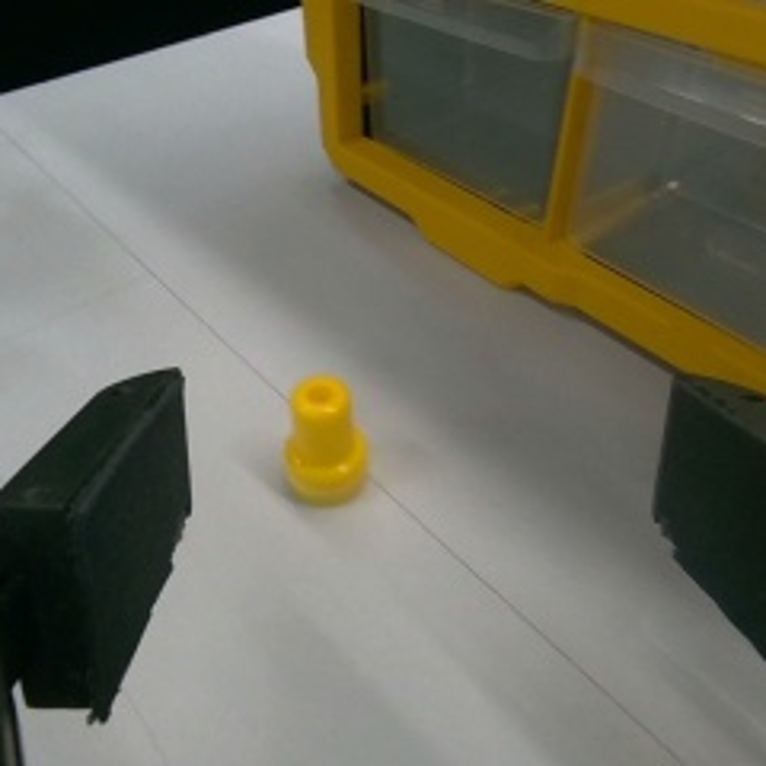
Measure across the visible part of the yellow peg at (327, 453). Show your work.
True span ≈ 3.9 cm
Edge pixels: (327, 375), (327, 502)
Span in pixels = 502 - 375 = 127 px
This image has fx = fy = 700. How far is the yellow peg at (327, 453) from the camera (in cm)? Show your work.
Distance = focal length · true span / span in pixels = 700 · 3.9 / 127 = 21.5 cm
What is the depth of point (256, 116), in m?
0.413
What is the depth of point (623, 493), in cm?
21.6
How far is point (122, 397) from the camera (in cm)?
8.8
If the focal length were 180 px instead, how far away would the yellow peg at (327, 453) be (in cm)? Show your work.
Distance = focal length · true span / span in pixels = 180 · 3.9 / 127 = 5.5 cm
